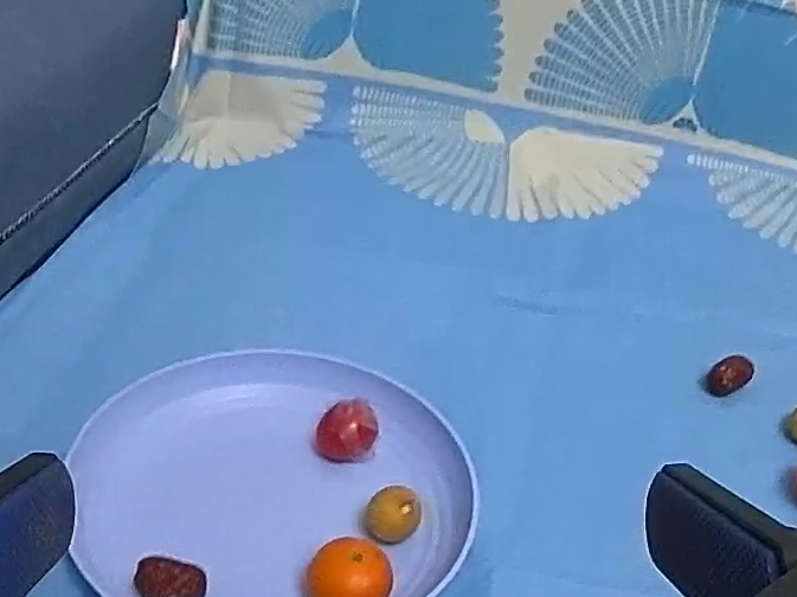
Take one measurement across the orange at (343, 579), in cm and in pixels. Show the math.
True size ≈ 3.8 cm
Endpoints: (304, 579), (392, 579)
Size in pixels = 392 - 304 = 88 px
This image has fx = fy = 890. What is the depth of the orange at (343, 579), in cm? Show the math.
Distance from the camera = focal length × true size / size in pixels = 890 × 3.8 / 88 = 38.4 cm
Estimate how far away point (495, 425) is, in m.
0.481
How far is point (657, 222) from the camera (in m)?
0.659
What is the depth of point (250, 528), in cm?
40.6
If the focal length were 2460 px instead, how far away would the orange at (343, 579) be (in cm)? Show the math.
Distance from the camera = focal length × true size / size in pixels = 2460 × 3.8 / 88 = 106.2 cm
